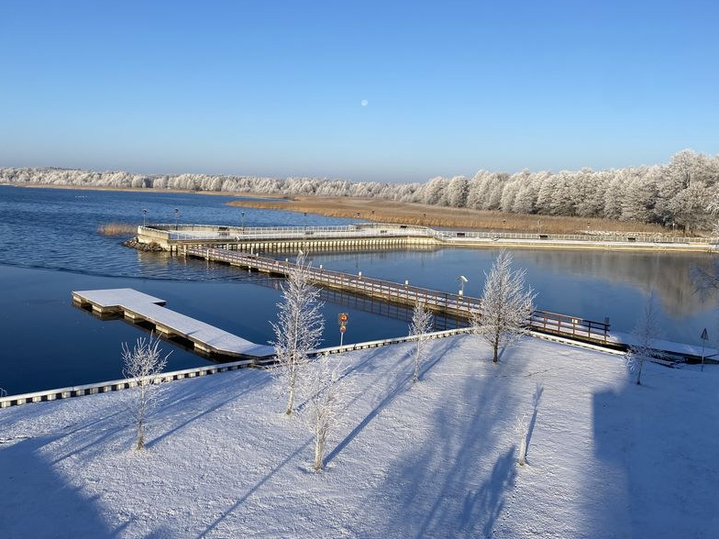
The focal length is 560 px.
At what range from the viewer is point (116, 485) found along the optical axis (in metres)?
12.9

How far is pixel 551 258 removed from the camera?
221 ft

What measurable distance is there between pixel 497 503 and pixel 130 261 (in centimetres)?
4712

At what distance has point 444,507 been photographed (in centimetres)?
1298

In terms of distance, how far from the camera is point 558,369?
2383 centimetres

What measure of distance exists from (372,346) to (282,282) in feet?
65.7

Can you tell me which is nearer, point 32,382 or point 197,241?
point 32,382

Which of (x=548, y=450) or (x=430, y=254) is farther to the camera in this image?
(x=430, y=254)

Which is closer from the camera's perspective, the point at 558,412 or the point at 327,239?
the point at 558,412

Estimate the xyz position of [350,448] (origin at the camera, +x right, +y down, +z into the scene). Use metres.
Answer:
(-0.24, 4.90, 15.63)

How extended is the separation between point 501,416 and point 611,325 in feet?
64.7

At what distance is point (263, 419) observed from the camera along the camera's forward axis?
17.1m

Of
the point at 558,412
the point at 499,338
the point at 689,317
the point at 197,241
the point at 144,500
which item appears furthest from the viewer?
the point at 197,241

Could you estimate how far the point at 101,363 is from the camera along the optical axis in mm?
24012

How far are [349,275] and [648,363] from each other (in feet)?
81.8

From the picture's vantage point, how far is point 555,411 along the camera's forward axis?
1909 cm

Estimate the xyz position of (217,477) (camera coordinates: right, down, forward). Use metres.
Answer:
(-3.38, 4.95, 13.64)

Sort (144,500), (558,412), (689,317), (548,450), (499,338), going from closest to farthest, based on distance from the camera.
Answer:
(144,500) < (548,450) < (558,412) < (499,338) < (689,317)

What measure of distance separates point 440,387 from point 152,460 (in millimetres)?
10504

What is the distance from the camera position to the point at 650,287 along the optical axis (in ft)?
164

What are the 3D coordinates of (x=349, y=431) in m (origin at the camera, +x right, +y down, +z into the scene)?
(-0.28, 4.73, 16.68)

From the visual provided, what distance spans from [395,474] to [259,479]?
11.1 ft

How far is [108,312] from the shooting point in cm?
3281
